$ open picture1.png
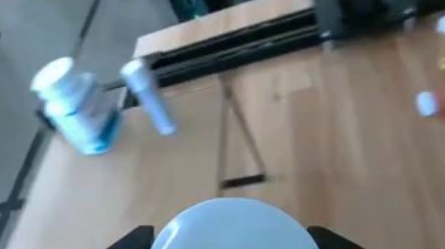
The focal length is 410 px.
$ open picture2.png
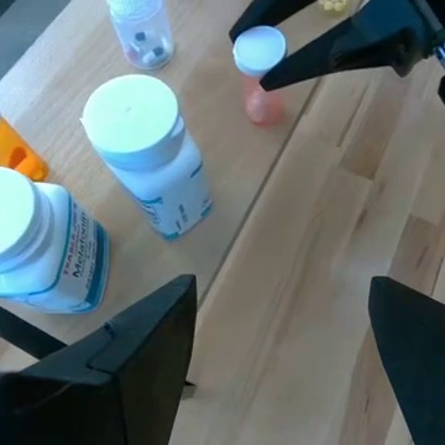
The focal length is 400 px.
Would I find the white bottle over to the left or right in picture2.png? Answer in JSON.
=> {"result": "left"}
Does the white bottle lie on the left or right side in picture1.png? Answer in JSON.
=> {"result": "left"}
